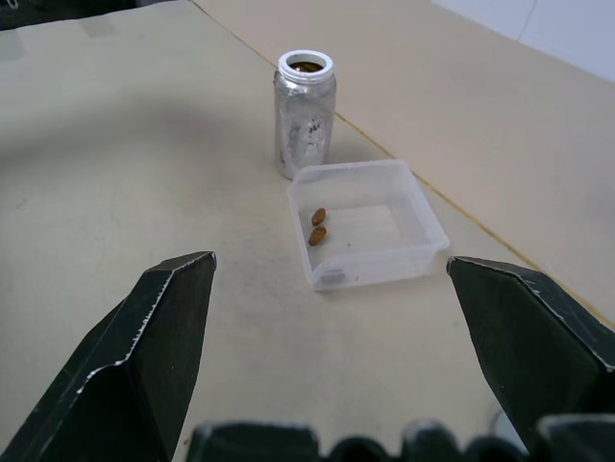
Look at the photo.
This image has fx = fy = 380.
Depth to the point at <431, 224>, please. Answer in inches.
12.3 in
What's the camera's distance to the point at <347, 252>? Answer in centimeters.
31.2 cm
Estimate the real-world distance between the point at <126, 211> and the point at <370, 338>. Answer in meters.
0.231 m
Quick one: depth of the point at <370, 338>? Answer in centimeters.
26.3 cm
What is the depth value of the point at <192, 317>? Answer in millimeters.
83 mm
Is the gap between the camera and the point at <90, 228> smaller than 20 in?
yep
